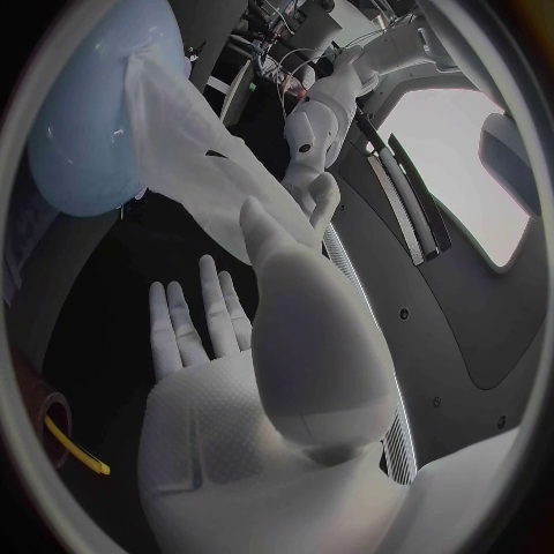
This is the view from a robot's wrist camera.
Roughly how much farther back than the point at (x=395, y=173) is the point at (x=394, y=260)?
Roughly 0.89 m.

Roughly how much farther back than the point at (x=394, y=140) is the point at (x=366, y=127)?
Roughly 0.08 m.

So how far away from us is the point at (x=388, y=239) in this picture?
Roughly 1.36 m.

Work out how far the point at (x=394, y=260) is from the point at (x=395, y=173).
Roughly 1.20 m.

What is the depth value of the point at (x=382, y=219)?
Roughly 1.46 m.

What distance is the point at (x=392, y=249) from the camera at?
Roughly 1.30 m.

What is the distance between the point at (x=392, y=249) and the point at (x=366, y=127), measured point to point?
Roughly 1.24 m.

